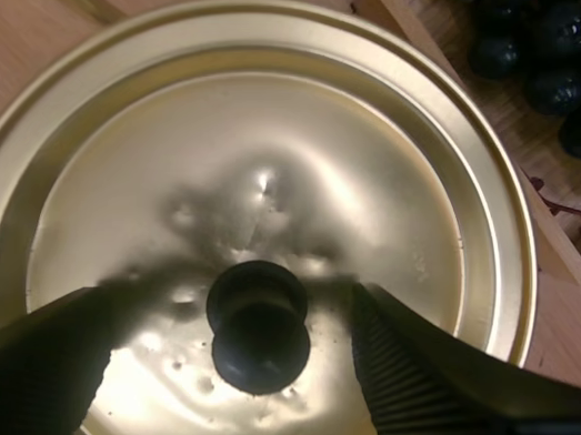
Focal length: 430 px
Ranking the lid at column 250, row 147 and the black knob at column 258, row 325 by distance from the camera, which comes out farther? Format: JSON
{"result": "lid"}
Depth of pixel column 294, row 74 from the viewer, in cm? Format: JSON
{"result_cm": 12.1}
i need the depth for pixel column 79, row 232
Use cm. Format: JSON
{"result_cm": 12.1}
